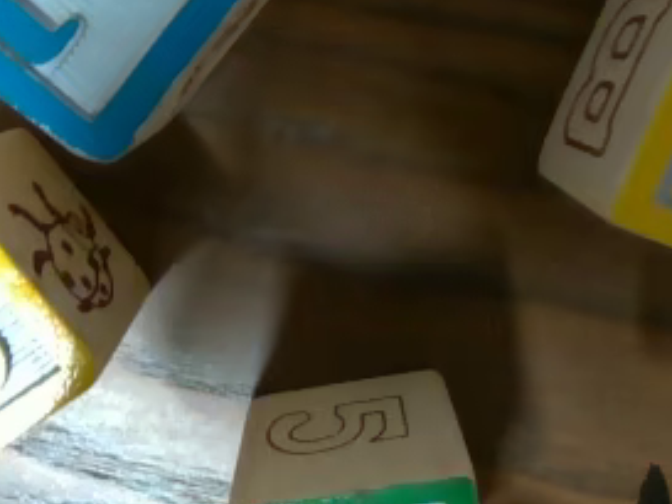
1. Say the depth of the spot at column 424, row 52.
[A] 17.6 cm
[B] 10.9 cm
[B]
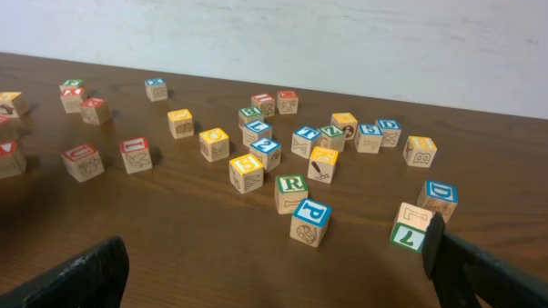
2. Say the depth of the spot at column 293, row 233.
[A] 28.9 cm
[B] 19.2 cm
[A]
